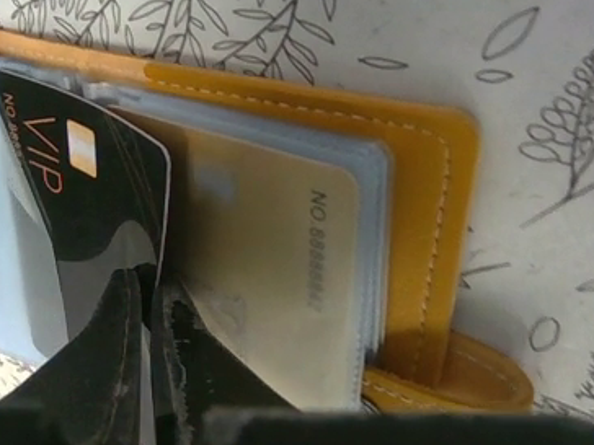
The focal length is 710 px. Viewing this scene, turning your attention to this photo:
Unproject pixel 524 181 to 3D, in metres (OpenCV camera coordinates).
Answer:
(0.032, -0.006, 0.112)

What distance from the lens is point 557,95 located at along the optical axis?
0.103 meters

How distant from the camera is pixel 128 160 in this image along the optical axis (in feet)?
0.439

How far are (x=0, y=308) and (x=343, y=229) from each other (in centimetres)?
11.6

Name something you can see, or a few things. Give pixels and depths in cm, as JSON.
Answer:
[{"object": "tan card", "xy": [274, 268], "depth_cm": 13.2}, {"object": "black VIP credit card", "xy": [85, 202], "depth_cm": 14.7}]

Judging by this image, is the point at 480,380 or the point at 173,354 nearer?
the point at 173,354

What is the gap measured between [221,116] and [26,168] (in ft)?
0.181

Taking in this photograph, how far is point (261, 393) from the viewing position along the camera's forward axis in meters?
0.084

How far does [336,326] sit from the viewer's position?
13.3 centimetres

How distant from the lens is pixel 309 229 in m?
0.125

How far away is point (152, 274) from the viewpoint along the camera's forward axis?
13.7 cm

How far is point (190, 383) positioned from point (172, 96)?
2.43 inches

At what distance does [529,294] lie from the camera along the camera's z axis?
0.398ft

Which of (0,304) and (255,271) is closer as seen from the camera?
(255,271)

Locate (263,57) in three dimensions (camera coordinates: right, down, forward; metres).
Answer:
(-0.006, -0.028, 0.119)

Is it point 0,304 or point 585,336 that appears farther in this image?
point 0,304

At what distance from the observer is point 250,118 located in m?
0.122

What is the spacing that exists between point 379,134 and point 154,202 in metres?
0.046
